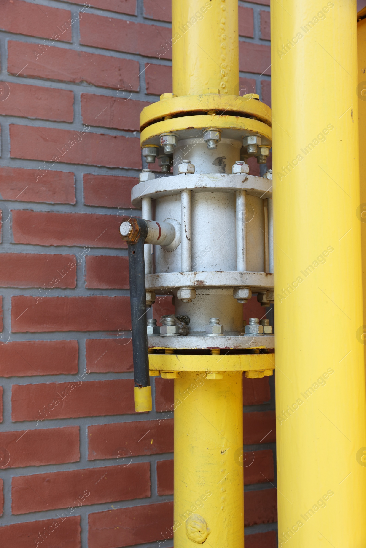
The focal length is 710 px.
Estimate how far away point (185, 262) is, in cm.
101.3
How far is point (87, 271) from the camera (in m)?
1.29
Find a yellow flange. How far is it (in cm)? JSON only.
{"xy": [203, 106], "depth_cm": 102.1}
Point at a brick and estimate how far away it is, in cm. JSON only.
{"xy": [79, 488], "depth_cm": 126.8}
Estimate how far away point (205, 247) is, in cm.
103.0
